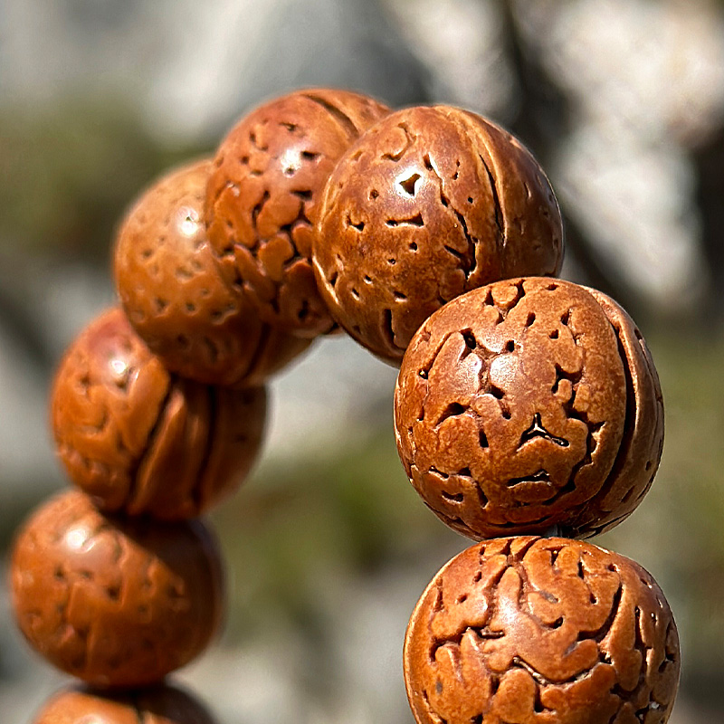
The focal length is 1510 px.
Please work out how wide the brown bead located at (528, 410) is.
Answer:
2.0 cm.
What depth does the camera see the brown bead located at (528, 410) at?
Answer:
11.1 cm.
